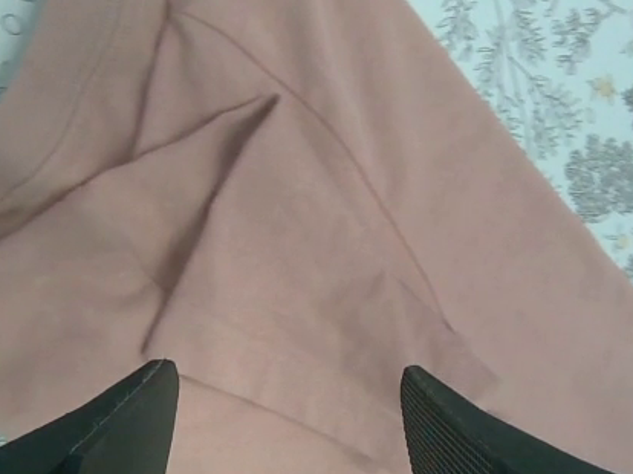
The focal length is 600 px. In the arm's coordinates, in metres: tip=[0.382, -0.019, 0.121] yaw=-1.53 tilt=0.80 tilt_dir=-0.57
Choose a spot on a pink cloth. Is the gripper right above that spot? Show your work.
Pink cloth: at (234, 173)
Where the gripper would land: (154, 293)
Error right in the picture ~ 0.032 m
Error up in the picture ~ 0.047 m
Picture right, in the arm's axes = (cos(yaw), sin(yaw)) = (cos(-1.53), sin(-1.53)) = (0.041, -0.999)
Picture up, in the arm's axes = (-sin(yaw), cos(yaw)) = (0.999, 0.041)
Move = error right * picture right + error up * picture up = 0.032 * (0.041, -0.999) + 0.047 * (0.999, 0.041) = (0.048, -0.030) m
Goal = tip + move = (0.382, -0.019) + (0.048, -0.030) = (0.430, -0.049) m
Distance to move = sqrt(0.048**2 + (-0.030)**2) = 0.057 m
Lined up (within 0.02 m)? 0.057 >= 0.02, so no
